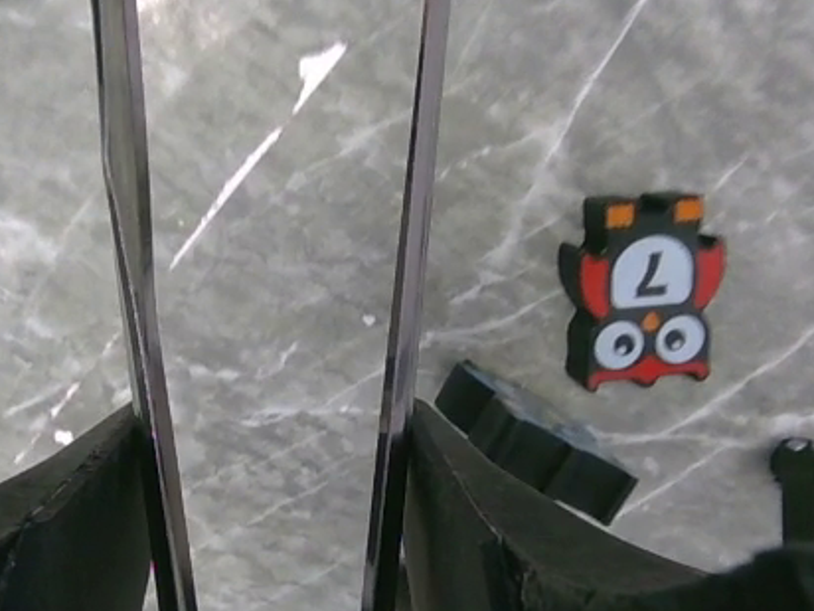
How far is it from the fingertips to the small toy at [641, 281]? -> That's about 17.9 cm.
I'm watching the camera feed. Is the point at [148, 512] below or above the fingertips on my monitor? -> In the image, the point at [148, 512] is below the fingertips.
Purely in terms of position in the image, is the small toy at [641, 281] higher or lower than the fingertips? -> In the image, the small toy at [641, 281] appears higher than the fingertips.
